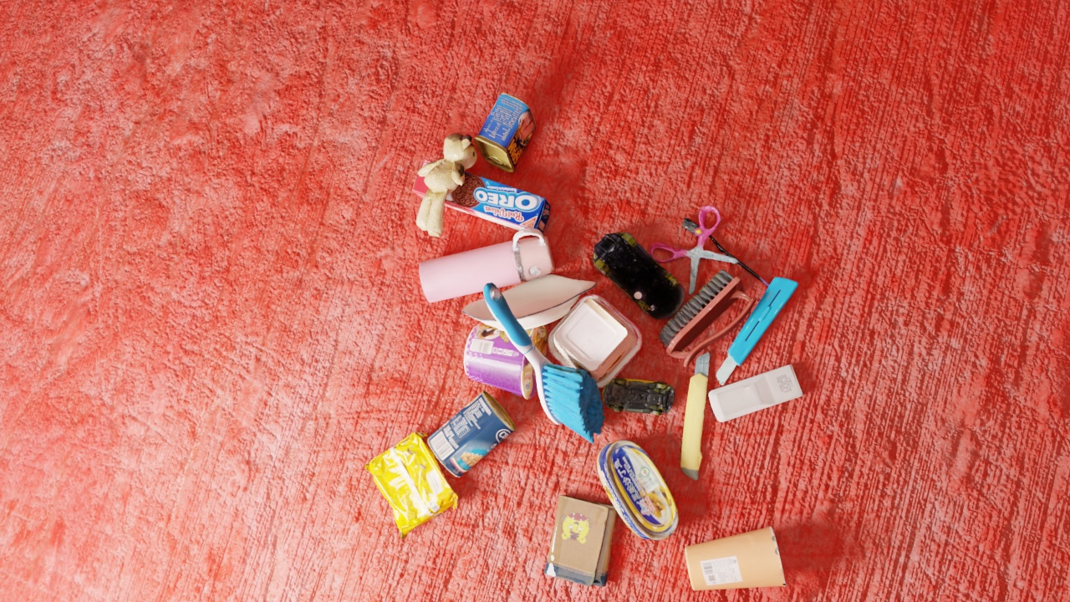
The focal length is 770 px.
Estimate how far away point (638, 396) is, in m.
1.09
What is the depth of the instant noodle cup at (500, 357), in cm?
111.9
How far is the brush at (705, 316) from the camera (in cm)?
110.1
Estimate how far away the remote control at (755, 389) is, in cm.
109.6
